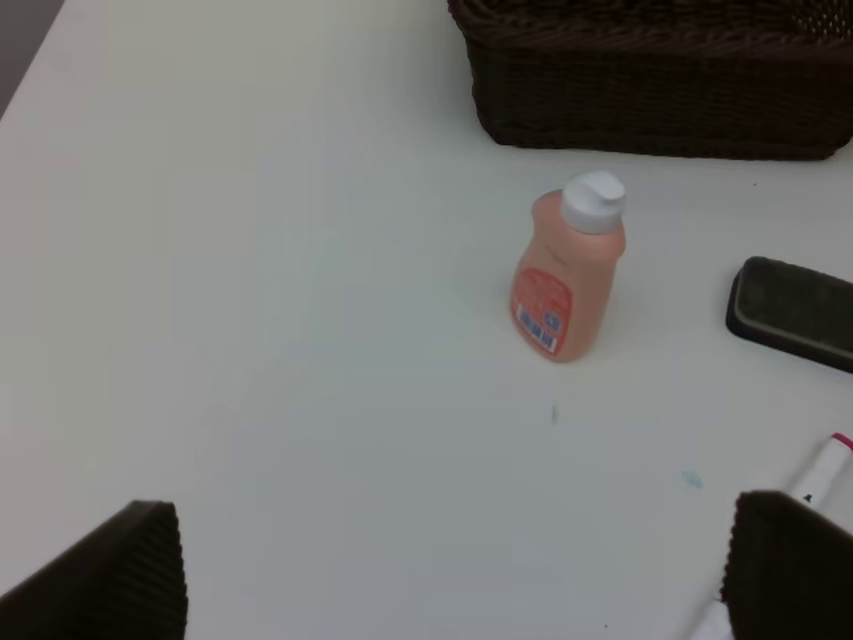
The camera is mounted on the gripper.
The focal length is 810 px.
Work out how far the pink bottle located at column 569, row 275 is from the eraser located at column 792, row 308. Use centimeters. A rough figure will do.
~15 centimeters

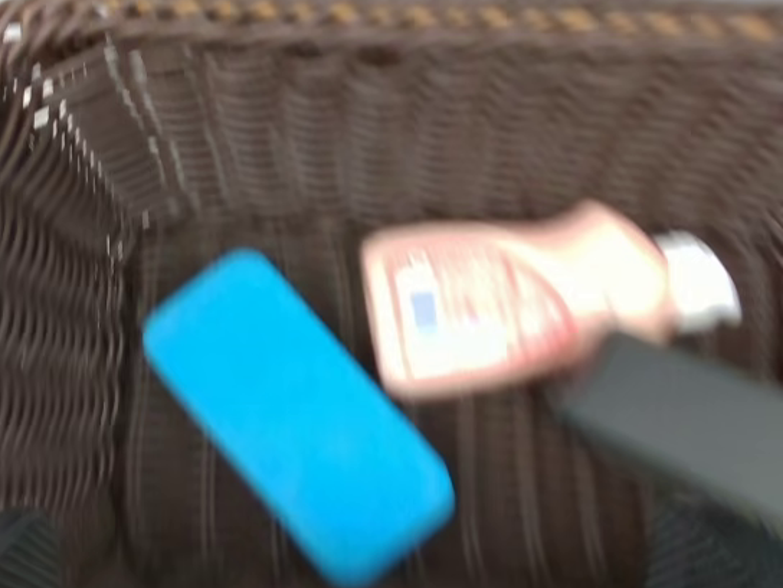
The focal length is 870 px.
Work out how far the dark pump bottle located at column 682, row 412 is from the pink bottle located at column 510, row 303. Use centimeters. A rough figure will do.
~6 centimeters

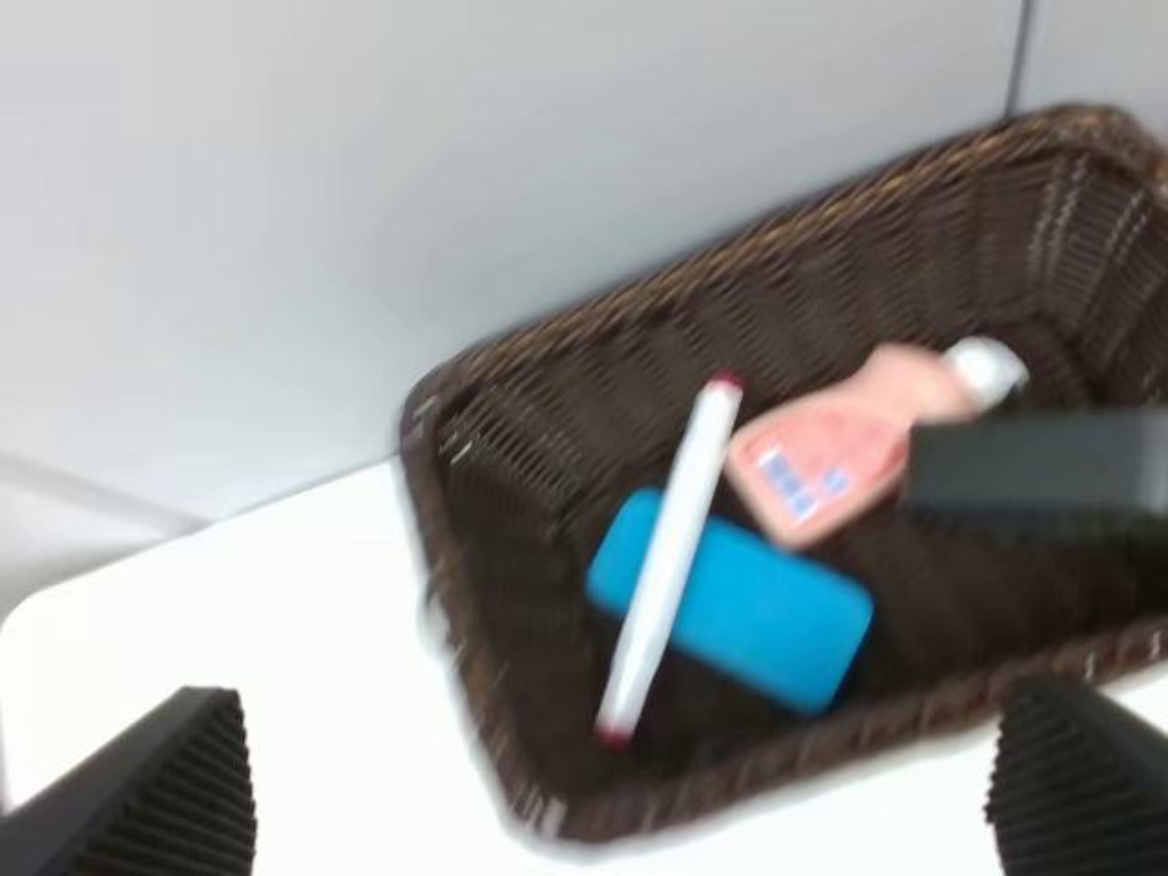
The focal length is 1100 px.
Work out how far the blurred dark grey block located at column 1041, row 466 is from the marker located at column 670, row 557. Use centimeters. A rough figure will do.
~14 centimeters

